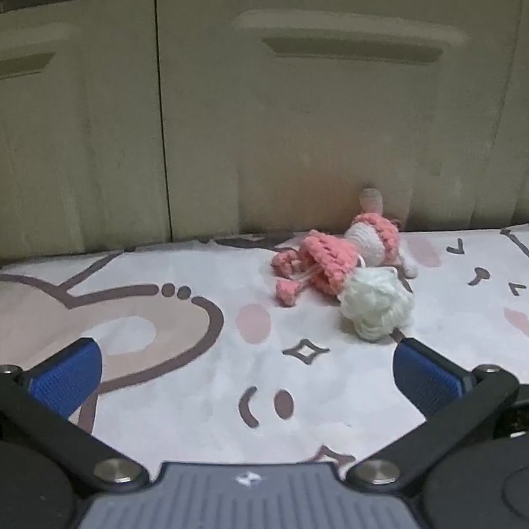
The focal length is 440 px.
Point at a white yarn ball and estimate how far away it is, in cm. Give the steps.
Pixel: (374, 300)
Endpoints: (342, 313), (407, 290)
Apparent size = sqrt((407 - 342)^2 + (313 - 290)^2) = 69 px
Actual size: about 5.5 cm
Distance from the camera = focal length * actual size / apparent size = 440 * 5.5 / 69 = 35.1 cm
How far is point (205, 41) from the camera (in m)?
0.333
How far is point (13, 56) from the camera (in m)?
0.311
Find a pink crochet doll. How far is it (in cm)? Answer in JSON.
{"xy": [345, 268], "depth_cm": 36.9}
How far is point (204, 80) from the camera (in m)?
0.354
